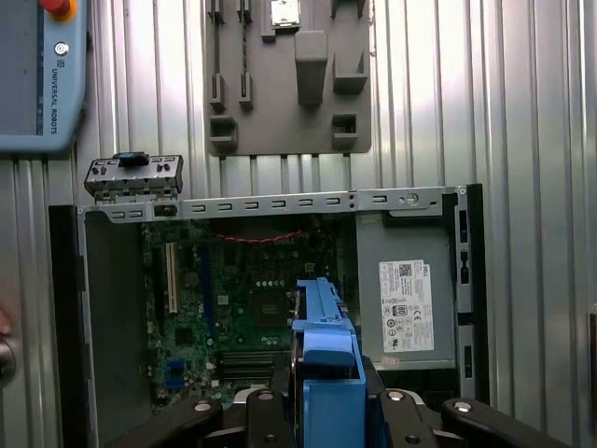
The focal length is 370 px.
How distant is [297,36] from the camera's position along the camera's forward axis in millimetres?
325

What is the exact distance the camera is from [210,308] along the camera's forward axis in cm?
46.1

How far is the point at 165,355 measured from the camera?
0.465 metres

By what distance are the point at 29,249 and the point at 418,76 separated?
0.555 m

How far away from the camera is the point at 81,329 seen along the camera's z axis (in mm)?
312

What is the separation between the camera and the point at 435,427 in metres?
0.104

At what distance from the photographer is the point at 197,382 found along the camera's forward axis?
1.522ft

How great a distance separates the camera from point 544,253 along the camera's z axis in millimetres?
458

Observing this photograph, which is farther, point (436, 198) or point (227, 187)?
point (227, 187)

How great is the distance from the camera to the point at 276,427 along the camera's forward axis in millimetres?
93

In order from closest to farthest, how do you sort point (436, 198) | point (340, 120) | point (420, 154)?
point (436, 198)
point (340, 120)
point (420, 154)

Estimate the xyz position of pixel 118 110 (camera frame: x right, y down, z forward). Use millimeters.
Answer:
(-231, -156, 475)

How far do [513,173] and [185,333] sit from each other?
1.503 ft

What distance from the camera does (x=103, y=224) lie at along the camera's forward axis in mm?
355

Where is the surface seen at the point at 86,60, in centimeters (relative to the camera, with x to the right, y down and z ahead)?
(-25.9, -21.0, 45.0)

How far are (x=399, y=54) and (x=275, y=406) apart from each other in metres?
0.473

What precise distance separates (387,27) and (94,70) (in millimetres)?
381

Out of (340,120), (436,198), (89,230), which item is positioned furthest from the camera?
(340,120)

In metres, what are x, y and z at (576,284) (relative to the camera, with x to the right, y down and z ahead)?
(0.350, 0.067, 0.457)

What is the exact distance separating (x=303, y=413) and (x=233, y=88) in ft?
1.386

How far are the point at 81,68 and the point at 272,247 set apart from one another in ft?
1.047

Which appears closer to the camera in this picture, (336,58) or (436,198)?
(436,198)

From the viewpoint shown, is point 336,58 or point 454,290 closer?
point 454,290
